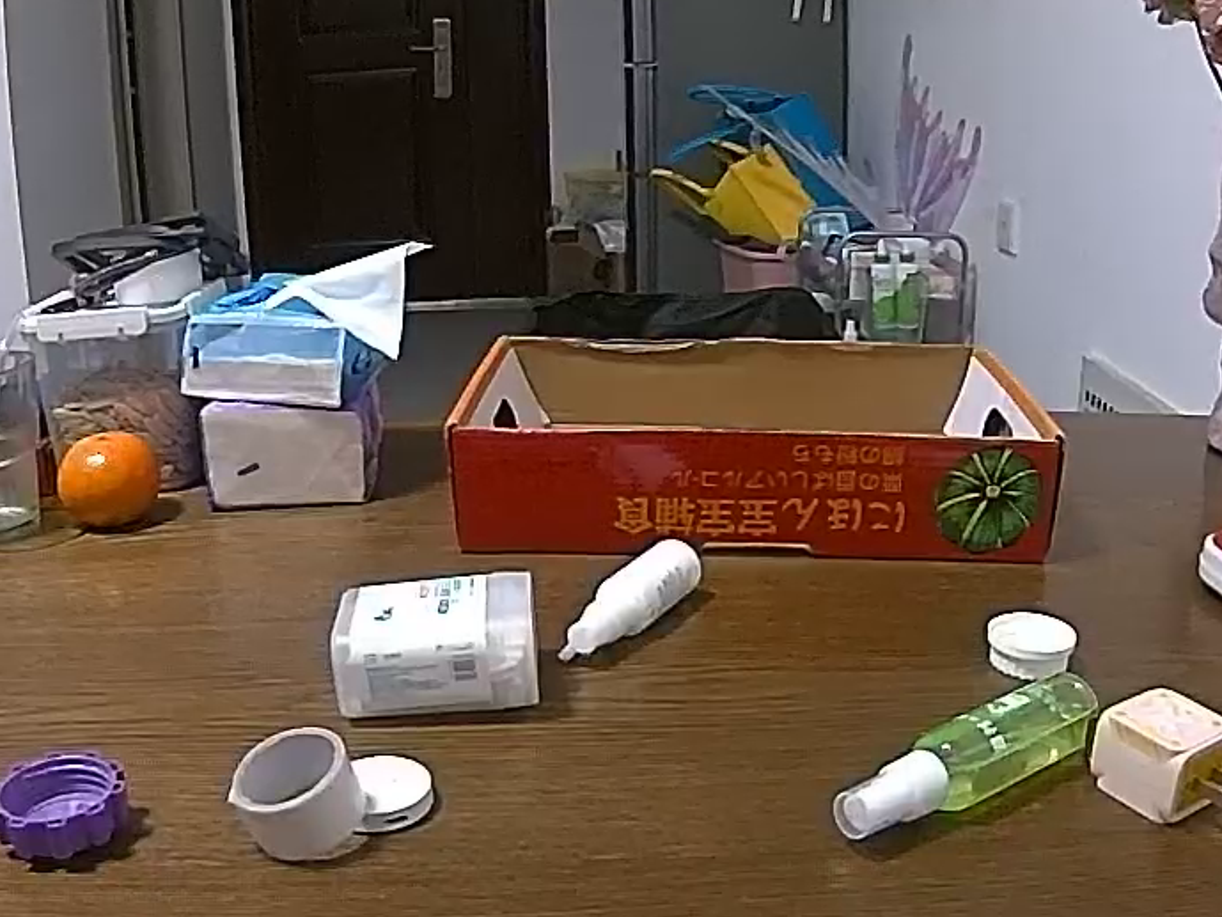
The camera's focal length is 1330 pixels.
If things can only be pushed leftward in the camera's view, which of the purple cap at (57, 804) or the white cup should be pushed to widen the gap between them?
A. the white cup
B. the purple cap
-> B
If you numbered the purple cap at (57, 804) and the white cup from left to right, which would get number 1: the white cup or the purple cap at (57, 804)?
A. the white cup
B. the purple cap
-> B
